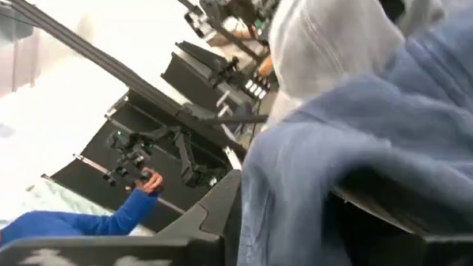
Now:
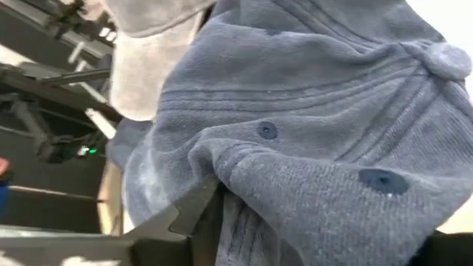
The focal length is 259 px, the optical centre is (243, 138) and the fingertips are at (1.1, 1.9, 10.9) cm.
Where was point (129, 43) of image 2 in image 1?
[287, 100]
